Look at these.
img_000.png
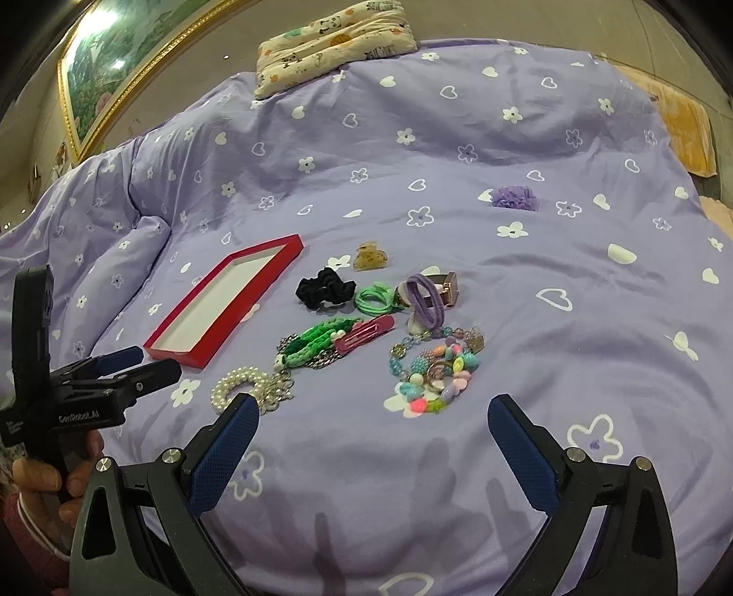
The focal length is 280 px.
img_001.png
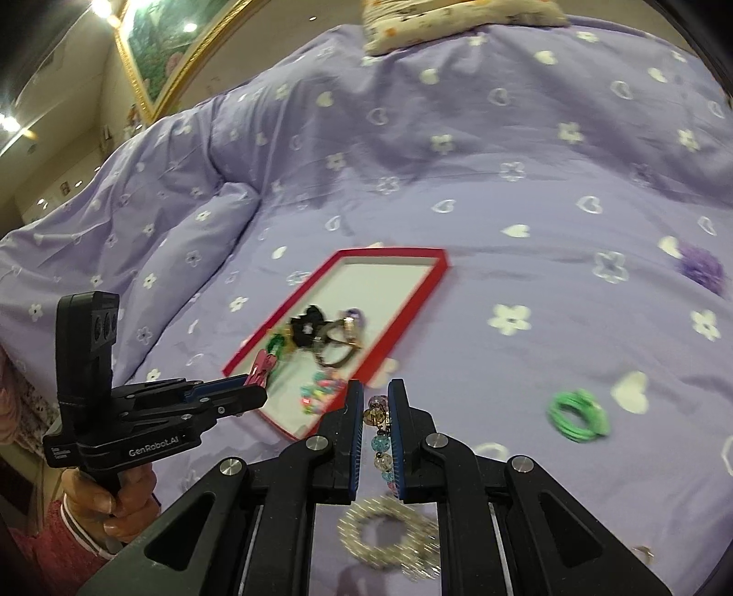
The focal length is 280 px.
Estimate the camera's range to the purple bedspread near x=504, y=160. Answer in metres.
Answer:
Maybe 0.404 metres.
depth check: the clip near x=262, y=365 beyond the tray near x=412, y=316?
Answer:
nope
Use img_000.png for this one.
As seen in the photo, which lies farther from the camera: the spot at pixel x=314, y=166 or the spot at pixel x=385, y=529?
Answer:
The spot at pixel x=314, y=166 sits farther back.
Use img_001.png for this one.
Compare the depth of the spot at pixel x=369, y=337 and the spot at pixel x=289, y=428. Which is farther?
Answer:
The spot at pixel x=369, y=337, it's more distant.
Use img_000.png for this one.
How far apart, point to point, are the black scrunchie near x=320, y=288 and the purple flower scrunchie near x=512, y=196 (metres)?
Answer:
The distance is about 0.302 metres.
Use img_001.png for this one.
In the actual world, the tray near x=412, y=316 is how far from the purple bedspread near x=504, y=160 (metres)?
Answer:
Estimated: 0.344 metres.
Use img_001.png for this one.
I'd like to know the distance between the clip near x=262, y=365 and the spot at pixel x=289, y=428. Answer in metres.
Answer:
They're about 0.094 metres apart.
